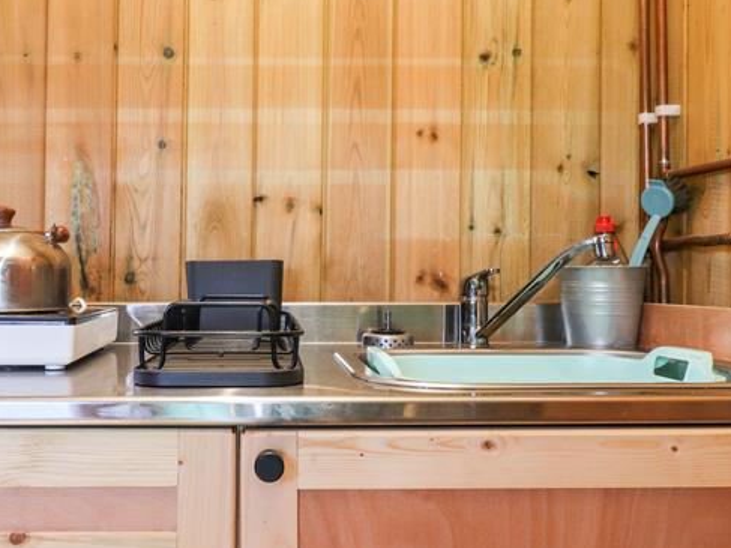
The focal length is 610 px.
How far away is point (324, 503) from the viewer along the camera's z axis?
72 cm

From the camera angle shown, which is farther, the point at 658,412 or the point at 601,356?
the point at 601,356

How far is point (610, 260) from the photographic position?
4.19ft

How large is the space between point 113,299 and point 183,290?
6.0 inches

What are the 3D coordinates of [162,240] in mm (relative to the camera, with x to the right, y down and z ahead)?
(-444, -72, 1270)

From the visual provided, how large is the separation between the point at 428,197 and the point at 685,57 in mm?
613

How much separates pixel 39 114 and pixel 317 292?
2.37 ft

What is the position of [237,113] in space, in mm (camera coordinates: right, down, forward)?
(-284, -354, 1299)

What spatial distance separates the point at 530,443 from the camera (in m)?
0.76

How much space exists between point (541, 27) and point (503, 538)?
3.62 feet

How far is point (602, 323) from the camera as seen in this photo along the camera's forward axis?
4.14ft

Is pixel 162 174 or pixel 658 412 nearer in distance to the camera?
pixel 658 412

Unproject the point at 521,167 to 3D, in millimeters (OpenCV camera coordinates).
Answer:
(338, -238, 1403)

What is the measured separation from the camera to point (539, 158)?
4.63ft

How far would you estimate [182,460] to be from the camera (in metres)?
0.69

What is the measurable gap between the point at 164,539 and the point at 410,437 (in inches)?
12.2

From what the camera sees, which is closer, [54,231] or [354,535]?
[354,535]

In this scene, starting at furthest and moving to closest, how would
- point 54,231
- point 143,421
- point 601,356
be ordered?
point 601,356 → point 54,231 → point 143,421

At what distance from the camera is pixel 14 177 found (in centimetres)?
122

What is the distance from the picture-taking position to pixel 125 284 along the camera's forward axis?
4.12ft

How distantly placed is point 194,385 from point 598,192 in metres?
1.05

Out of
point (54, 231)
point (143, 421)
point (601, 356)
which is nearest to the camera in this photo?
point (143, 421)

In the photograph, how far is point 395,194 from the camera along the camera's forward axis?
1355mm
